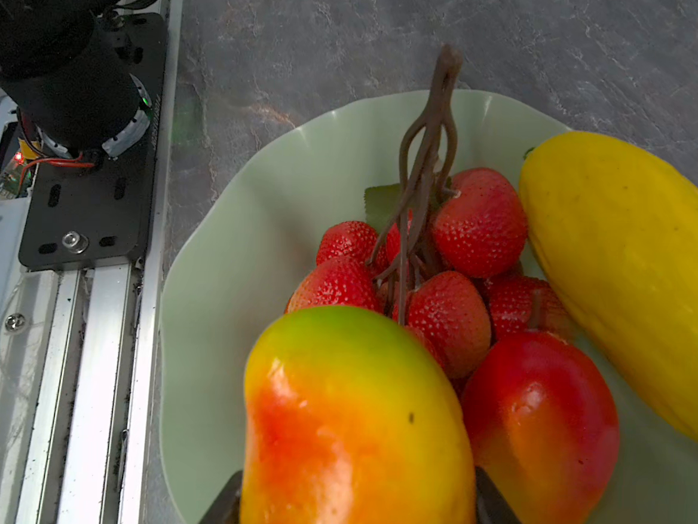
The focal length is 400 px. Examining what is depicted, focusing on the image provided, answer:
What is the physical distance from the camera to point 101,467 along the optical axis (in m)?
0.203

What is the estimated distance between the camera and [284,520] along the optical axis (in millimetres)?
67

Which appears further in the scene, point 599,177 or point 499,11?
point 499,11

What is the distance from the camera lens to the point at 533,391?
0.421ft

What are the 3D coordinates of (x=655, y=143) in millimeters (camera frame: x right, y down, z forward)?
(208, -74, 268)

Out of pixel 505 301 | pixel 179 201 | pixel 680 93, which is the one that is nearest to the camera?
pixel 505 301

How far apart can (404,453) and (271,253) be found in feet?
0.475

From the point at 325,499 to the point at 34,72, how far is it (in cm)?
24.7

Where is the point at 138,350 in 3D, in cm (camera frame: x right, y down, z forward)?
(-11.8, 4.7, 22.8)

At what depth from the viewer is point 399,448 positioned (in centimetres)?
6.8

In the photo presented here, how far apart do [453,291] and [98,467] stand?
0.632 feet

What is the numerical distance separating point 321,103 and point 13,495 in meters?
0.273

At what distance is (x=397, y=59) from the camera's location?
30.7cm

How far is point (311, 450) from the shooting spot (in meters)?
0.068

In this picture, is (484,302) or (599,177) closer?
(599,177)

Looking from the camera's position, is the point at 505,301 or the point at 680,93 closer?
the point at 505,301

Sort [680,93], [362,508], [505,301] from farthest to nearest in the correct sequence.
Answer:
[680,93] > [505,301] > [362,508]

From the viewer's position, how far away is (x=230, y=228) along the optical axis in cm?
18.5

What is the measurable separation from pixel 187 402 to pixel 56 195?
7.27 inches

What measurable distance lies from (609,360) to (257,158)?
16.9cm

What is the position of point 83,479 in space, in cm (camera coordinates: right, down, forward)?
(-13.1, 10.1, 20.1)

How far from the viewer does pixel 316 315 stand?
3.22 inches

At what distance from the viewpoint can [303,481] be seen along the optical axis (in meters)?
0.067
